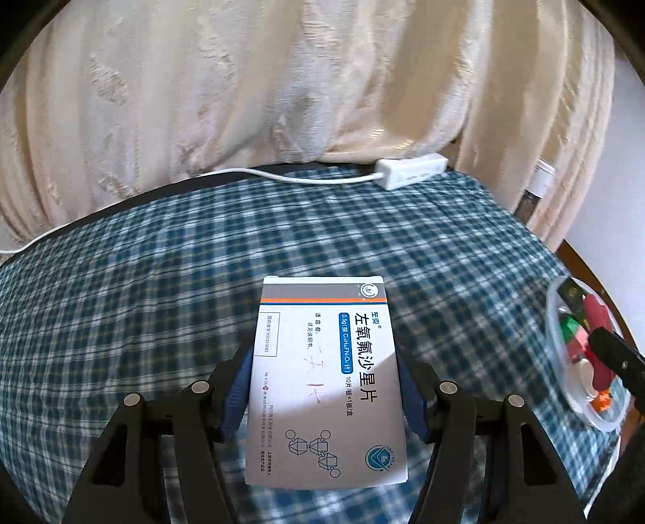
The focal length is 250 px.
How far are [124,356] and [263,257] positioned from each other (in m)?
0.171

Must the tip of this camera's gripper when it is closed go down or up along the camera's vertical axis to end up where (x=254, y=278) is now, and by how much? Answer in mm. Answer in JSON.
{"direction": "up", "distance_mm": 30}

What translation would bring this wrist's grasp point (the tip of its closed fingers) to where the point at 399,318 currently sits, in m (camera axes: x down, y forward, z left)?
(0.005, 0.079, -0.067)

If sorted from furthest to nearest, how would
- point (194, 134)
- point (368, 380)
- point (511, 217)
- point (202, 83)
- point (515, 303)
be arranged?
point (511, 217), point (194, 134), point (202, 83), point (515, 303), point (368, 380)

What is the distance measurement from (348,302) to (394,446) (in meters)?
0.069

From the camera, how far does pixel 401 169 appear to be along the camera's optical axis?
0.357m

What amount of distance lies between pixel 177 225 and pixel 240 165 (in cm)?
16.5

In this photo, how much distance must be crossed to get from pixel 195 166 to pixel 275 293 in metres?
0.349

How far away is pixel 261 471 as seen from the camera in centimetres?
6.6

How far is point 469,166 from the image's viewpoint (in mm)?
510

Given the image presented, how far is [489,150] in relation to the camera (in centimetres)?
45.2

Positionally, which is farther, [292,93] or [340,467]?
[292,93]

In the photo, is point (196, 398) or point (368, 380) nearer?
point (196, 398)

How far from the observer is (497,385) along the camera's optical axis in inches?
6.41

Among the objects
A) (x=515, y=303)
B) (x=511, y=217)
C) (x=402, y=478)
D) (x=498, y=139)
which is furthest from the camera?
(x=498, y=139)

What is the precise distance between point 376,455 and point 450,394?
35mm

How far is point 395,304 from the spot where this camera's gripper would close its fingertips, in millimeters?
111

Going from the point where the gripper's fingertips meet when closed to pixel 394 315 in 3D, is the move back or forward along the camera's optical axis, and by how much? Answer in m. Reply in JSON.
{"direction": "forward", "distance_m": 0.081}

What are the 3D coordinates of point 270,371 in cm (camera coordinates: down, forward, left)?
(4.0, 9.5, 2.2)

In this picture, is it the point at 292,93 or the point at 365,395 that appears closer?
the point at 365,395

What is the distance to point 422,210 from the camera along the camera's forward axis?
0.340 metres

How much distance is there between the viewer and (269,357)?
0.326 feet

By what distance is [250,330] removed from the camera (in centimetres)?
19.3

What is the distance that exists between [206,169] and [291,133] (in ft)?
0.520

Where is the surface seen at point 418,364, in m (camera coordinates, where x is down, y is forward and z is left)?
(0.036, 0.090, -0.038)

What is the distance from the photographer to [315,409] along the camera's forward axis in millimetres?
85

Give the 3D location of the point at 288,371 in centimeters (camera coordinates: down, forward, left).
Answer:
(4.0, 9.5, 1.4)
